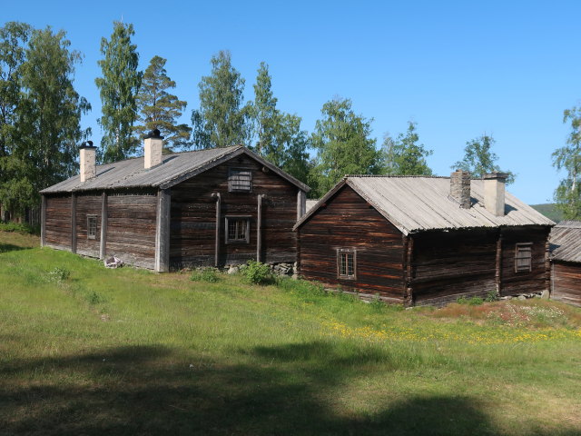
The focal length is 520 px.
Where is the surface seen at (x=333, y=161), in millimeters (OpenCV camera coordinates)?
(4019, -5288, 48562)

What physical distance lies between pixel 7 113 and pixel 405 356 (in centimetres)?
3988

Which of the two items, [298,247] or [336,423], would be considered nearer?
[336,423]

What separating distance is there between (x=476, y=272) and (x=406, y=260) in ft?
17.2

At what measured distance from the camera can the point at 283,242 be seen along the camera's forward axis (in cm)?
2802

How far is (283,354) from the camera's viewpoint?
10.6 m

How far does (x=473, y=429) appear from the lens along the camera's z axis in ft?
23.0

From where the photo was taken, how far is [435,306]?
2241cm

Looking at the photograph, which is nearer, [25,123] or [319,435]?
[319,435]

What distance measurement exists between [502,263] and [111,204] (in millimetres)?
20222

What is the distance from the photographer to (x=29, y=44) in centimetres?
4434

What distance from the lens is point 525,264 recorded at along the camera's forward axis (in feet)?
88.7

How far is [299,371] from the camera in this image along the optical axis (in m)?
9.51

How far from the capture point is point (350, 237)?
924 inches

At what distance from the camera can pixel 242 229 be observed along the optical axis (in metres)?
26.5

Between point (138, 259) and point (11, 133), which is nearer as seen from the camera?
point (138, 259)

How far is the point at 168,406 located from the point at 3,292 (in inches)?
451

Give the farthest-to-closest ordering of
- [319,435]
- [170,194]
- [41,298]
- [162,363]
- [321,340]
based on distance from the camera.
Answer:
[170,194]
[41,298]
[321,340]
[162,363]
[319,435]

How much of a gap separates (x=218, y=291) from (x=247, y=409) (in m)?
13.3

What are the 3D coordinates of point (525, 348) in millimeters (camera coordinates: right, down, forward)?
(5964, 3311, 13242)

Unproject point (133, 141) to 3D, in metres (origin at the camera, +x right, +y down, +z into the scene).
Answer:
(-15.17, -7.43, 50.47)

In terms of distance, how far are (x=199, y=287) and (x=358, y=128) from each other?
32.5m

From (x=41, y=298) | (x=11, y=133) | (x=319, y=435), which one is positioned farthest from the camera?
(x=11, y=133)
